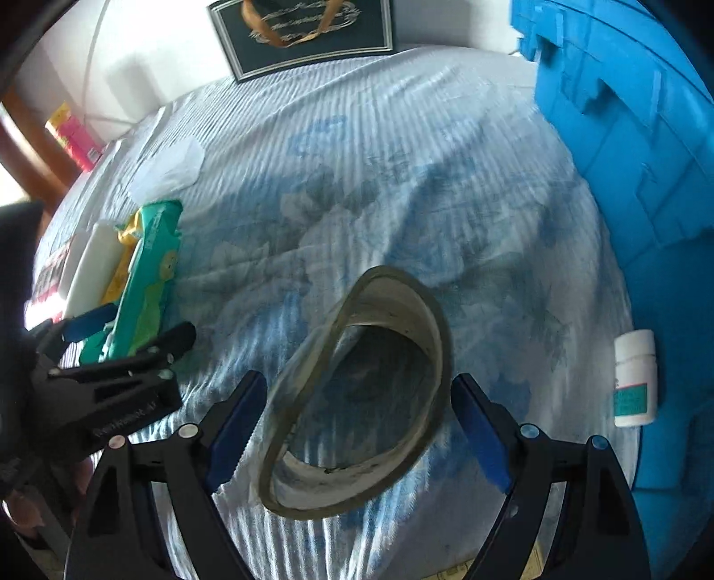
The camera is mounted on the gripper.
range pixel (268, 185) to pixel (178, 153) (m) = 0.169
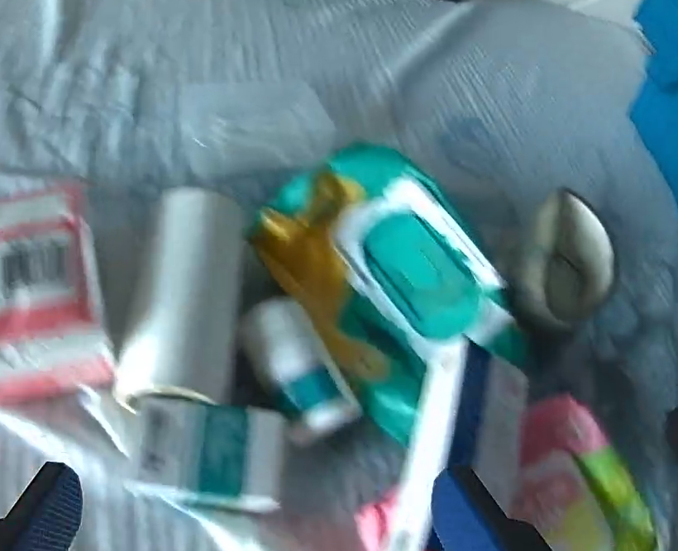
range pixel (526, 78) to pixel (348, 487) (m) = 0.437
